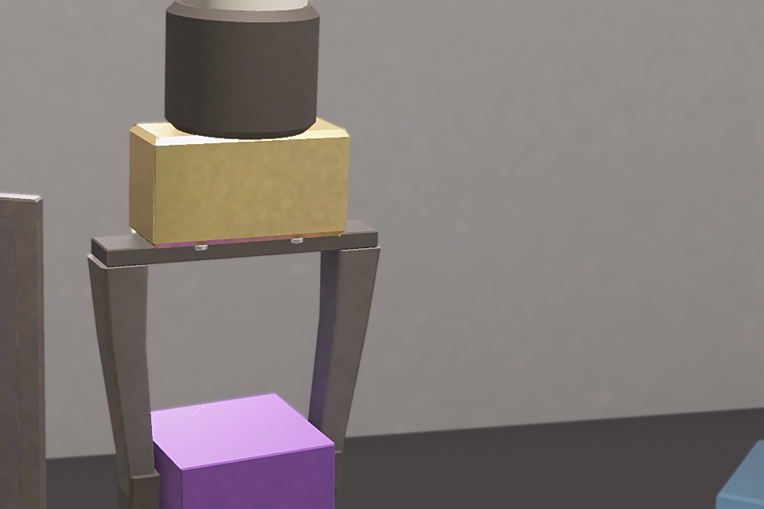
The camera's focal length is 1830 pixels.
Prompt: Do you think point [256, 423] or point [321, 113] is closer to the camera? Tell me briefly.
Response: It looks like point [256, 423] is nearer.

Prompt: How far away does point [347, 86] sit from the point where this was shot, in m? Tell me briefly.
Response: 4.18 m.

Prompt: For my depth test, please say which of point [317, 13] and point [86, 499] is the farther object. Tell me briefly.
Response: The more distant is point [86, 499].

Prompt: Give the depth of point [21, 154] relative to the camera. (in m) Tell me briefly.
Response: Somewhere near 4.01 m.

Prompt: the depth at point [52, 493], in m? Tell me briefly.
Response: Close to 4.00 m.

